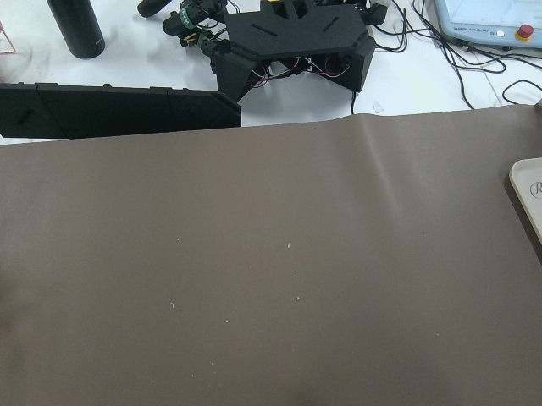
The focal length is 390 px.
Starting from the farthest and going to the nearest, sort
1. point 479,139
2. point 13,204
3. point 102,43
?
1. point 102,43
2. point 479,139
3. point 13,204

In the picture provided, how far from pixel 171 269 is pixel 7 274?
0.199 m

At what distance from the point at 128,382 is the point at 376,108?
63.6cm

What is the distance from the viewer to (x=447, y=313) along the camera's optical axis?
1.633ft

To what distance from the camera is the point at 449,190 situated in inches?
22.88

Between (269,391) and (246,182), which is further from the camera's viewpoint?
(246,182)

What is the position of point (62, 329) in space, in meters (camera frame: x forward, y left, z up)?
(0.458, 0.244, -0.145)

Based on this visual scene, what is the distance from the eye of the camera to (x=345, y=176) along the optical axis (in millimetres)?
579

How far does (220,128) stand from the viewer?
603mm

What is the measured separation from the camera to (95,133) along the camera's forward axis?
63.6cm

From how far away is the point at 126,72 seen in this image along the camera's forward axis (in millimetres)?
779

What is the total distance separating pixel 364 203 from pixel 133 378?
0.369m

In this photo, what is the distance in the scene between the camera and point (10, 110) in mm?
590

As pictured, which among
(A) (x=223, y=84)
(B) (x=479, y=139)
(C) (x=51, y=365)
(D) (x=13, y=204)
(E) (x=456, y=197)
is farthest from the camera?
(A) (x=223, y=84)

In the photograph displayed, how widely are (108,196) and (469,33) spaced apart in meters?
0.812

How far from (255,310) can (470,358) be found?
266mm

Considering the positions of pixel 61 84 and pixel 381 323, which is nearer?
pixel 381 323

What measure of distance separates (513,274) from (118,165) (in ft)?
1.855

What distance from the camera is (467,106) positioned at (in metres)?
0.801

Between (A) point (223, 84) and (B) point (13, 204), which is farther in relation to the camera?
(A) point (223, 84)

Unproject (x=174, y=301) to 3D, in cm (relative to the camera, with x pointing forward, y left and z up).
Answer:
(48.1, 11.9, -11.8)

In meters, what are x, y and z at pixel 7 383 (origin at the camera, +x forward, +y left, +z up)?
(0.429, 0.290, -0.196)

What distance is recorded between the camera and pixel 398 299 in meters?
0.502
